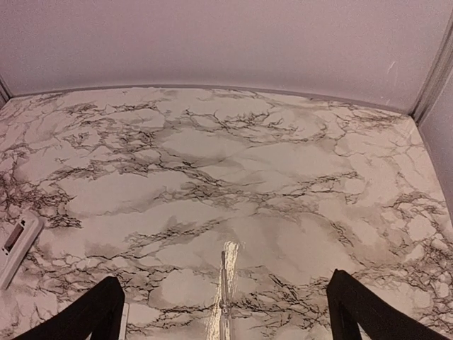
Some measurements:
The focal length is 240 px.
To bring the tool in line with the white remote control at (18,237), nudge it left.
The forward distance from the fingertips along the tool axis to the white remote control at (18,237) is 0.129 m.
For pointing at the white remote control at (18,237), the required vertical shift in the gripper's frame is down.
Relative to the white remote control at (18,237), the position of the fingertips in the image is lower.
